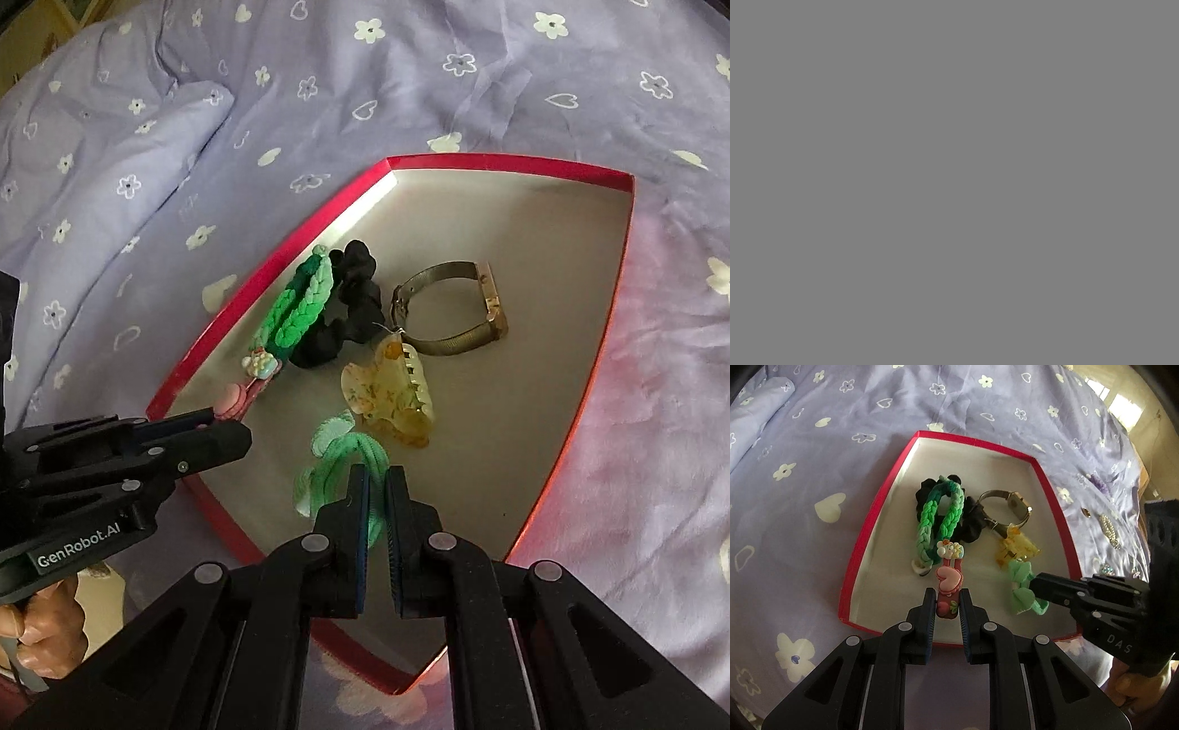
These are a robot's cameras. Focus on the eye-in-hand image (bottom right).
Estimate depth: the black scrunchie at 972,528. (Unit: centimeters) 15.4 cm
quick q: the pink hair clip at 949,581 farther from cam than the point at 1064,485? No
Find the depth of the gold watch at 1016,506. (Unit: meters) 0.191 m
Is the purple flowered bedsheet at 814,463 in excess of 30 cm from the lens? No
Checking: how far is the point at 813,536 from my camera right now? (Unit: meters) 0.130 m
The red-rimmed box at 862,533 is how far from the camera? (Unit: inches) 5.0 in
